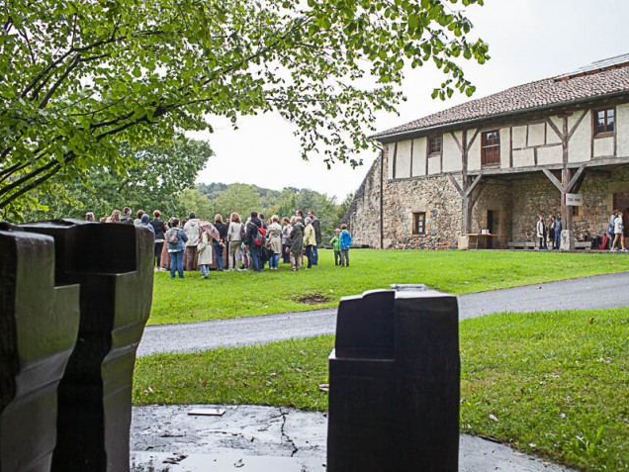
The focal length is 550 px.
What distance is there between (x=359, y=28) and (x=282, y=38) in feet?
3.61

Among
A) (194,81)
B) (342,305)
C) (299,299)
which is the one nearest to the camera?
(342,305)

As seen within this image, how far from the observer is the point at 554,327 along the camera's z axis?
6512mm

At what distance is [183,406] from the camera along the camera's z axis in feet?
11.9

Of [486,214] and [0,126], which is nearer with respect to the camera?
[0,126]

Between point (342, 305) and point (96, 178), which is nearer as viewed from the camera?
point (342, 305)

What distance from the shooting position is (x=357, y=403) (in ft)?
6.03

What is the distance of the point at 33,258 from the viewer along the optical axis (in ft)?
4.40

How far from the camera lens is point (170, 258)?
52.2 ft

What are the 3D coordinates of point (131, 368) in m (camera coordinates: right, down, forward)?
(-0.69, 0.50, 2.07)

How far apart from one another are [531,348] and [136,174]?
34.0 meters

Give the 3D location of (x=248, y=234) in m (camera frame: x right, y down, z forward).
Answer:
(-1.79, -0.05, 14.98)

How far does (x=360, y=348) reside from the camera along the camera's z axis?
6.24 ft

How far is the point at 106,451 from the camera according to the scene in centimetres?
190

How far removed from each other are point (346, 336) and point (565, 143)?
2167 centimetres

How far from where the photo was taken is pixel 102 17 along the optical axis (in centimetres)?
603

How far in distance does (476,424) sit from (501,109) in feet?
70.4

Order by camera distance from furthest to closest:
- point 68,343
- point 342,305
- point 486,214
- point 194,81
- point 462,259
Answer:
1. point 486,214
2. point 462,259
3. point 194,81
4. point 342,305
5. point 68,343

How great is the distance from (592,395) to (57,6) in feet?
19.2

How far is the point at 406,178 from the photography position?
27.0 m

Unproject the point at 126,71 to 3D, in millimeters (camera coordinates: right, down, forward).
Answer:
(-2024, -1765, 5948)

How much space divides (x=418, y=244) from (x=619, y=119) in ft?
34.0

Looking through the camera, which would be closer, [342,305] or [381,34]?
[342,305]
